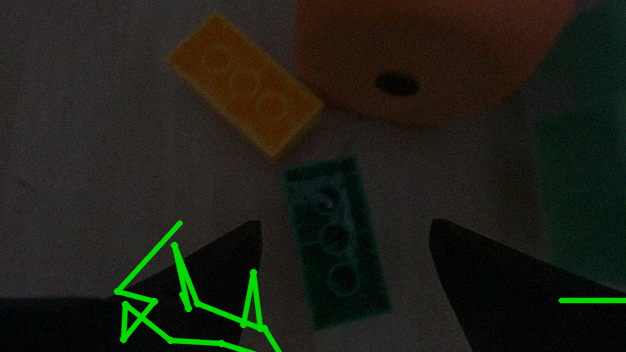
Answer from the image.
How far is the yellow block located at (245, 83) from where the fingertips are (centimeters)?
7.7 centimetres

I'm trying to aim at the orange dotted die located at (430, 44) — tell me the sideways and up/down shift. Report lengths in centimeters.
right: 2.5 centimetres, up: 6.0 centimetres

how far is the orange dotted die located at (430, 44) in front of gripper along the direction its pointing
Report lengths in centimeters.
0.7 centimetres

